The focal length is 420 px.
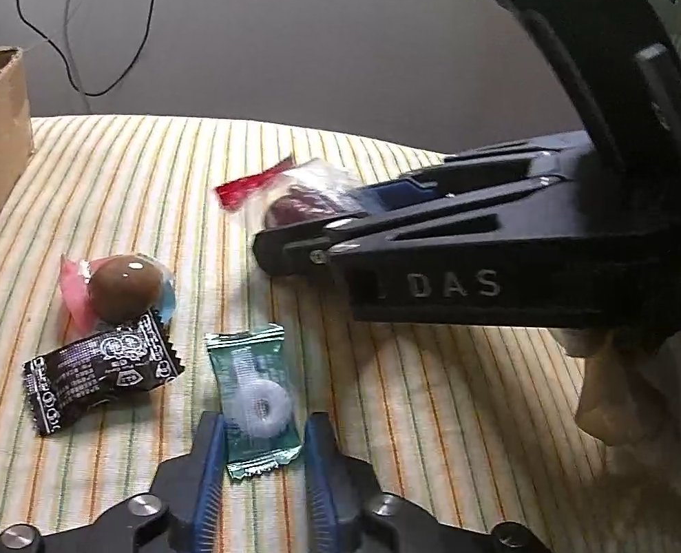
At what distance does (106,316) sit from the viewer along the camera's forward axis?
12.8 cm

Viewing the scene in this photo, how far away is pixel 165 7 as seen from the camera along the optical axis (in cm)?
43.6

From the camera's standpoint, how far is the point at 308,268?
0.143 metres

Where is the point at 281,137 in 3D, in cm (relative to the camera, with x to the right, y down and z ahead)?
(-3.5, -8.8, 25.4)

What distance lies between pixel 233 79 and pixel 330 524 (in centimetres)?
58.7

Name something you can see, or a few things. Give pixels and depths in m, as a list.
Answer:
- green mint packet [251, 401]: 0.118 m
- striped cloth [412, 410]: 0.145 m

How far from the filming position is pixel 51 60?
0.424 metres

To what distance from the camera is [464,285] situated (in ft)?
0.270

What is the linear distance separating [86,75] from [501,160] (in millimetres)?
562

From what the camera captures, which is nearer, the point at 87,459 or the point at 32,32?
the point at 87,459

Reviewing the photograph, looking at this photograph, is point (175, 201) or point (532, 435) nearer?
point (532, 435)

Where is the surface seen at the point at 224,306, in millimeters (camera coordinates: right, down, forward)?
(-43, 11, 152)

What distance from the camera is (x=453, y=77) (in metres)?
0.609

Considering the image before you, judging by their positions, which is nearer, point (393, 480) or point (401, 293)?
point (401, 293)

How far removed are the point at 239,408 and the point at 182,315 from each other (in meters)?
0.046

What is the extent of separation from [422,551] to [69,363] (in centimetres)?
11.1

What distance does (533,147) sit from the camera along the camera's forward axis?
13.7cm

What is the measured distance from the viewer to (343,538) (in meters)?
0.071
